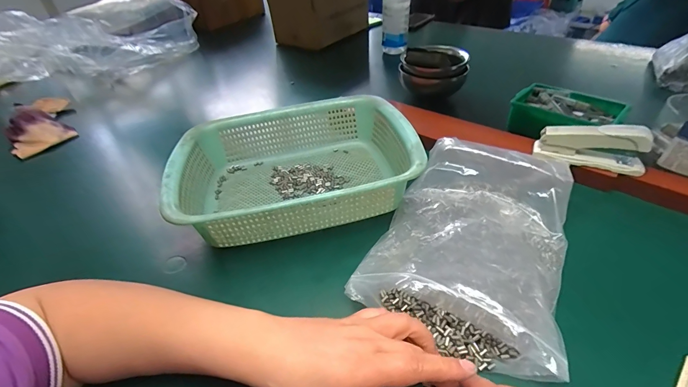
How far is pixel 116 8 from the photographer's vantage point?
3.492 feet

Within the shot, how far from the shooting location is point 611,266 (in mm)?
389

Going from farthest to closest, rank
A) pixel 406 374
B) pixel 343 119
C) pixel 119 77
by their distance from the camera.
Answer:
pixel 119 77 > pixel 343 119 > pixel 406 374

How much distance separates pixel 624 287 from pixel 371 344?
323 mm

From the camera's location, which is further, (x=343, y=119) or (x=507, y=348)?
(x=343, y=119)

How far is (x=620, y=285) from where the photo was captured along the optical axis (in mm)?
375

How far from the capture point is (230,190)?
0.480 meters

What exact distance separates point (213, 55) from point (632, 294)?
1134mm

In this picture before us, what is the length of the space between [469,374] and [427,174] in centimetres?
25.0

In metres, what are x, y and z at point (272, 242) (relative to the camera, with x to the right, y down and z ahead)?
(-0.085, 0.059, 0.396)

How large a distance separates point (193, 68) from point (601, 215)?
42.88 inches

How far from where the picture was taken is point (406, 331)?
26.2cm

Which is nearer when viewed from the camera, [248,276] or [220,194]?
[248,276]

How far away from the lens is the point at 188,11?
0.957 metres

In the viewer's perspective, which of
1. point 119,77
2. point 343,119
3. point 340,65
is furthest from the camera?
point 340,65

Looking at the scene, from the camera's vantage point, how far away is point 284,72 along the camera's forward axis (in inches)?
45.77

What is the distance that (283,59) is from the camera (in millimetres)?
1109

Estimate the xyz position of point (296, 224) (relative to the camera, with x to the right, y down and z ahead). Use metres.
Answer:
(-0.054, 0.036, 0.378)

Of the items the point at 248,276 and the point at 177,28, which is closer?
the point at 248,276

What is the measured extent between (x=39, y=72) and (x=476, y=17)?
1605 mm

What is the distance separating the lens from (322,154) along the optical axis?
0.530 m

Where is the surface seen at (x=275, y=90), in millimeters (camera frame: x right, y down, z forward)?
(-247, -373, 1200)

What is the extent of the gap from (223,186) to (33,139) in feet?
1.417
